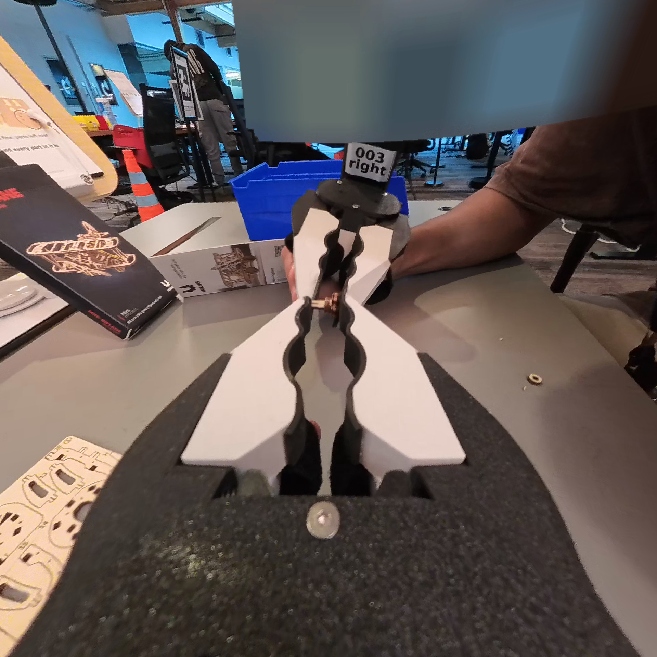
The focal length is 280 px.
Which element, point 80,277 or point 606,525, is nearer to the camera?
point 606,525

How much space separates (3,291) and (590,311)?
0.78m

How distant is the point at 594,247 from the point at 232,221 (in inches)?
96.83

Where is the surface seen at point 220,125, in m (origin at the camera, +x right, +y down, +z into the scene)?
(-1.157, -2.180, 2.954)

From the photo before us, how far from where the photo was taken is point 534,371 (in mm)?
236

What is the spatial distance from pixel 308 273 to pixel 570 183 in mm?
365

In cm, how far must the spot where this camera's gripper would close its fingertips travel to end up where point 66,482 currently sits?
20.3

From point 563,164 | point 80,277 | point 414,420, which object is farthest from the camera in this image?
point 563,164

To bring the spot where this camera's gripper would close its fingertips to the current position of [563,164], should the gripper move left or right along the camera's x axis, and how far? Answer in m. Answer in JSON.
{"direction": "right", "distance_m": 0.271}

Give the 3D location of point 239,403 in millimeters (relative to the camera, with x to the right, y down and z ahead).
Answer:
(-25, 21, 77)

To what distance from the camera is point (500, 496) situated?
0.187ft

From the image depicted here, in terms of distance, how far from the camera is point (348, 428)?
0.07 metres

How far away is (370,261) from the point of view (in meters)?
0.18

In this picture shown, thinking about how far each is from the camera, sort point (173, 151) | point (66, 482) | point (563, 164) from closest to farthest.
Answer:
point (66, 482) → point (563, 164) → point (173, 151)

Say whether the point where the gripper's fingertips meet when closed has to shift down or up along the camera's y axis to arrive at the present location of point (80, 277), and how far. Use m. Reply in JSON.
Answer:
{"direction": "up", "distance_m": 0.035}

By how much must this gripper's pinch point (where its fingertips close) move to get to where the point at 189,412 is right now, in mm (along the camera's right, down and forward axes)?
(-38, 37, -78)

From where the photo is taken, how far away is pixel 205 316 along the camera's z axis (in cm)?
32.6

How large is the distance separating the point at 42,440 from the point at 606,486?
1.247 ft

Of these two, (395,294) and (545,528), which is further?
(395,294)

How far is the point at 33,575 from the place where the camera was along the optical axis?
0.14 m

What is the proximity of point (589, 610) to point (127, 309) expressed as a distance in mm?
357

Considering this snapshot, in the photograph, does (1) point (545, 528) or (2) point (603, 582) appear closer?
(1) point (545, 528)

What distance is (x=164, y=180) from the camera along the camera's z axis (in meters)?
2.41

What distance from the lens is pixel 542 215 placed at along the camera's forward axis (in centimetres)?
37.9

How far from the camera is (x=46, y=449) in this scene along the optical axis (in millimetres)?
199

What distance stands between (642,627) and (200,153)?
4.43m

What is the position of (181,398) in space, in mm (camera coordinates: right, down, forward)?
(-42, 20, 79)
